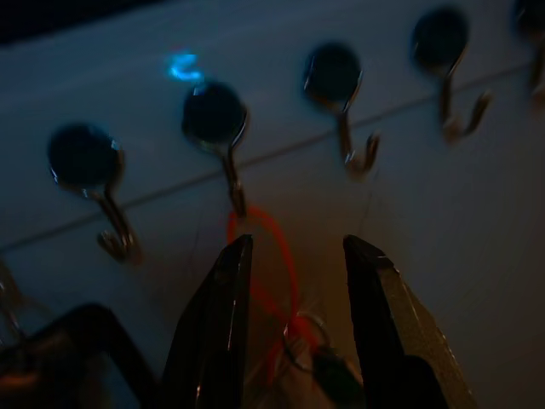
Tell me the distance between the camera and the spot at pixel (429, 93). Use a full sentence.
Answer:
Looking through the camera, the spot at pixel (429, 93) is about 5.3 inches away.
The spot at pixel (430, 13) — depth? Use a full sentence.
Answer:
From the look of it, the spot at pixel (430, 13) is 5.0 inches from the camera.
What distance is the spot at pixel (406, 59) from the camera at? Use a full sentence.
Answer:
The spot at pixel (406, 59) is at a depth of 5.1 inches.
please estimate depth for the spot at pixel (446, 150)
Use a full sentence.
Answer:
The picture puts the spot at pixel (446, 150) at a depth of 5.7 inches.
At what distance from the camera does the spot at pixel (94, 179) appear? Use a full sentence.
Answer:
The distance from the camera to the spot at pixel (94, 179) comes out to 4.4 inches.
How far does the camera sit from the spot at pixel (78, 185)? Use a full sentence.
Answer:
From where the picture was taken, the spot at pixel (78, 185) is about 4.4 inches away.
